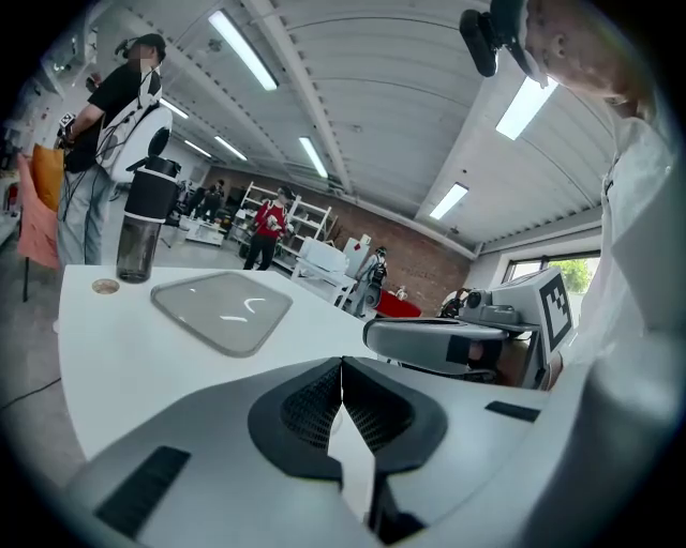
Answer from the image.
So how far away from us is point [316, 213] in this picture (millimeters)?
4371 millimeters
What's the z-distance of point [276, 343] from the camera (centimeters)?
32.7 centimeters
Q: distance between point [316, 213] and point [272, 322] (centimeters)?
443.6 centimeters
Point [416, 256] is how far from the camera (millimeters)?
4065 millimeters
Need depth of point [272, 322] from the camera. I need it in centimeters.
39.3 centimeters
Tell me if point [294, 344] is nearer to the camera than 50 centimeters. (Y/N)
Y
